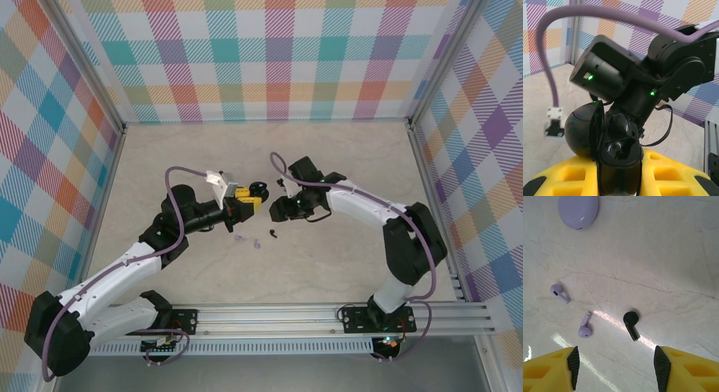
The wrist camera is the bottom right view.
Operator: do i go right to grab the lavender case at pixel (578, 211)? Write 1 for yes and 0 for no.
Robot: 0
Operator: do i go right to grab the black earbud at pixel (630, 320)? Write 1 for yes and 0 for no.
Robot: 1
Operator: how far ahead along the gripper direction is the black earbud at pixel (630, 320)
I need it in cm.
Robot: 7.1
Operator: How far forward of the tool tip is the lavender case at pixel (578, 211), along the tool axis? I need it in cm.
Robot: 12.2
